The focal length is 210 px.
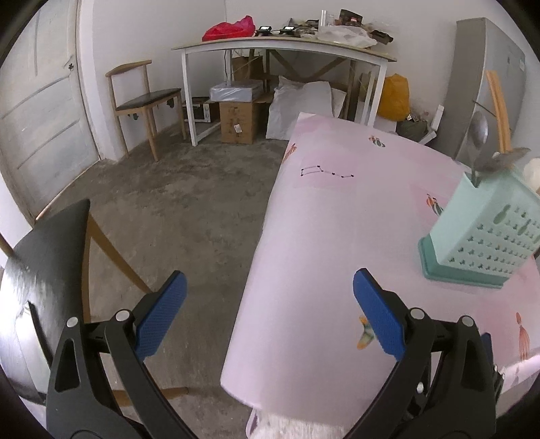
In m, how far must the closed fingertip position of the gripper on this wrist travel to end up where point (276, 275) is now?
0.06

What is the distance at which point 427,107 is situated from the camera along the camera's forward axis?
1430 millimetres

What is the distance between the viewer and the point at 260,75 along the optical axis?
5.303 ft

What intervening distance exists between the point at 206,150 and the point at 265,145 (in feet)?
1.29

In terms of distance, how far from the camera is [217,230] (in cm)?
81.1

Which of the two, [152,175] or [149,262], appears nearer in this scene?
[149,262]

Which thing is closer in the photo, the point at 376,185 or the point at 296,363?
the point at 296,363

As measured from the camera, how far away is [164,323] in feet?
0.25

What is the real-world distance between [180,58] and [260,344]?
80.93 inches

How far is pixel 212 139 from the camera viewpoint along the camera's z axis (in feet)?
4.55

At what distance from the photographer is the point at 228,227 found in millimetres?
824

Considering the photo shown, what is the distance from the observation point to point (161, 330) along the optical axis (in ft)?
0.24

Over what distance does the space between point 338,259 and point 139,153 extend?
1.58 meters

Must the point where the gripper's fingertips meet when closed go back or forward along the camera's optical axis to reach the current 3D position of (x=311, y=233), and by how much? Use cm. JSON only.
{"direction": "forward", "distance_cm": 7.9}

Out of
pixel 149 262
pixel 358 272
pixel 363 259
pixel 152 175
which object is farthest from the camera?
pixel 152 175

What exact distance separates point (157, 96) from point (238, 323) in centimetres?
138.3

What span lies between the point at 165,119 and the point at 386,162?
181.6 centimetres

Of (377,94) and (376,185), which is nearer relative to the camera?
(376,185)

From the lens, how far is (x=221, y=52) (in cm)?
162.1

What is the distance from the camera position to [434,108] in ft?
4.56

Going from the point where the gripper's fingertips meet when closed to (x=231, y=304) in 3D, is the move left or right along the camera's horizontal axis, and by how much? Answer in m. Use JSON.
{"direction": "left", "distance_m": 0.125}

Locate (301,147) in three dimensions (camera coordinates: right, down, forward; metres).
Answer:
(0.055, -0.124, 0.360)

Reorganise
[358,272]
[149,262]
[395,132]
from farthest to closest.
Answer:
1. [395,132]
2. [149,262]
3. [358,272]

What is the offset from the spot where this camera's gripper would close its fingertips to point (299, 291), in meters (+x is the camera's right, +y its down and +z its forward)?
(0.023, 0.028, 0.033)

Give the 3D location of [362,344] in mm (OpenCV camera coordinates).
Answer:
(71, 101, 128)

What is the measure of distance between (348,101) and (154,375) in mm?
1891

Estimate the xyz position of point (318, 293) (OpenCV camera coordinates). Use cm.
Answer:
(3.9, 6.5, 16.3)
